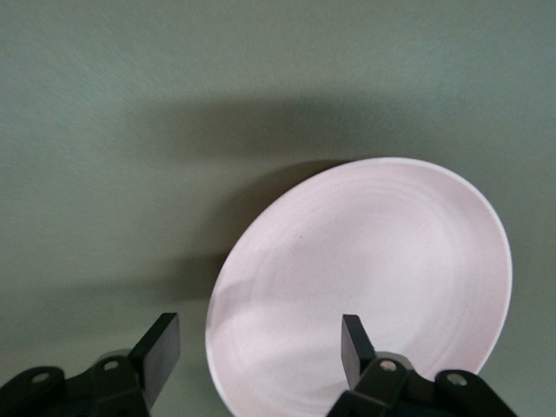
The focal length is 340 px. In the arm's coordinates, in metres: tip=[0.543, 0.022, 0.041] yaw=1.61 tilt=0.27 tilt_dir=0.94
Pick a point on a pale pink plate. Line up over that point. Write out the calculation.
Pale pink plate: at (391, 241)
Spot straight below the gripper: (250, 303)
Error right in the picture ≈ 0.092 m
Error up in the picture ≈ 0.028 m
Picture right, in the arm's axes = (cos(yaw), sin(yaw)) = (cos(1.61), sin(1.61)) = (-0.039, 0.999)
Picture up, in the arm's axes = (-sin(yaw), cos(yaw)) = (-0.999, -0.039)
Move = error right × picture right + error up × picture up = 0.092 × (-0.039, 0.999) + 0.028 × (-0.999, -0.039) = (-0.032, 0.091) m
Target = tip + move = (0.543, 0.022) + (-0.032, 0.091) = (0.511, 0.113) m
Length of the move = √((-0.032)² + 0.091²) = 0.096 m
Lined up before moving (within 0.02 m)? 0.096 ≥ 0.02, so no
